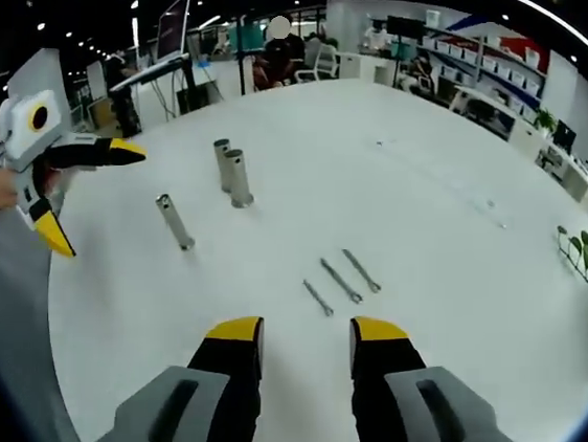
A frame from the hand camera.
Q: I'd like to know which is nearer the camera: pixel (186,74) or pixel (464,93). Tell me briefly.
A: Pixel (186,74), I think.
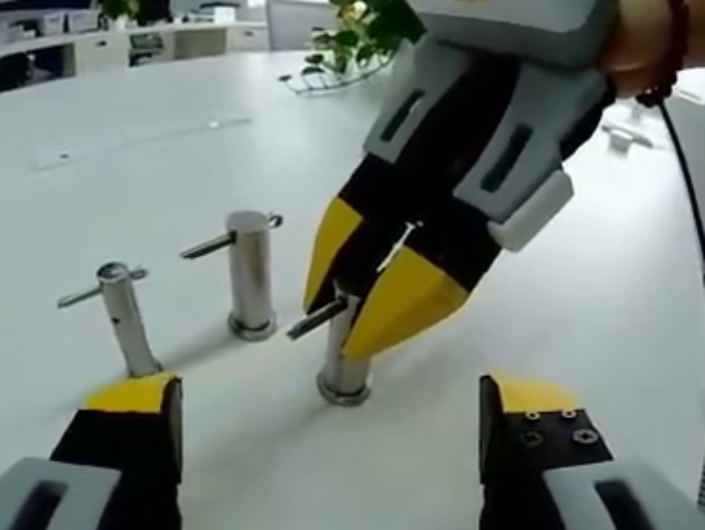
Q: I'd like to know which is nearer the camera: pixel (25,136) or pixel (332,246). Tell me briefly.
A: Pixel (332,246), I think.
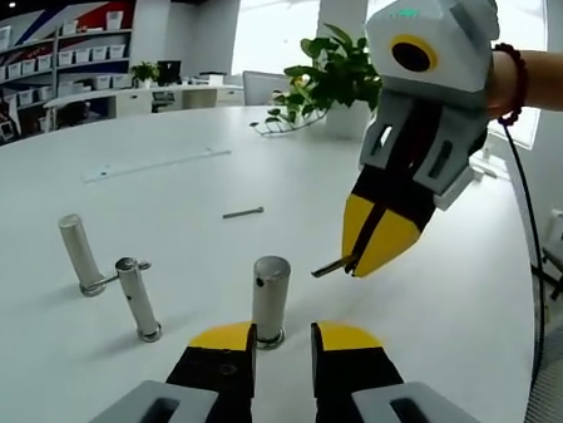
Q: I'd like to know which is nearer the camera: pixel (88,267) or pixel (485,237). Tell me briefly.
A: Pixel (88,267), I think.
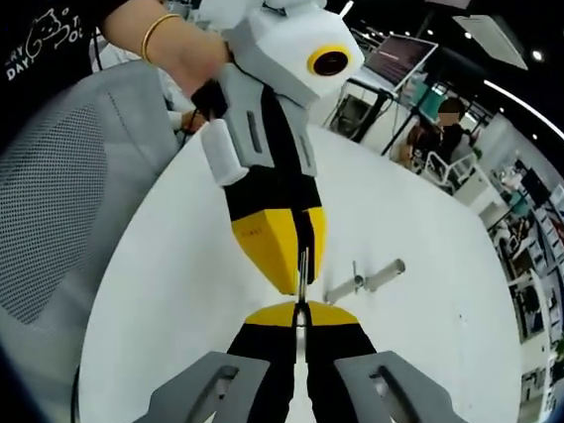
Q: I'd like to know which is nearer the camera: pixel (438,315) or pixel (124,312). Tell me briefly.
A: Pixel (124,312), I think.
